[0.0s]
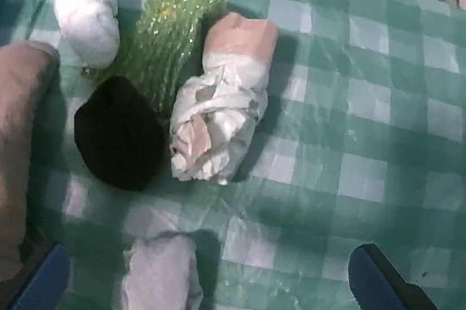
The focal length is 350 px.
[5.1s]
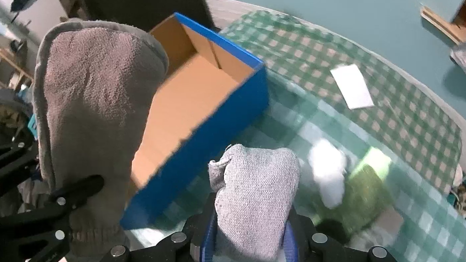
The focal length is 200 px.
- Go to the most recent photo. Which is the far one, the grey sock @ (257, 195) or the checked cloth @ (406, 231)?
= checked cloth
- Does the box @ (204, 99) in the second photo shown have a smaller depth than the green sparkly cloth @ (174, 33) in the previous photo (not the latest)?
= no
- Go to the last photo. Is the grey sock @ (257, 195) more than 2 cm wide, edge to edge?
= yes
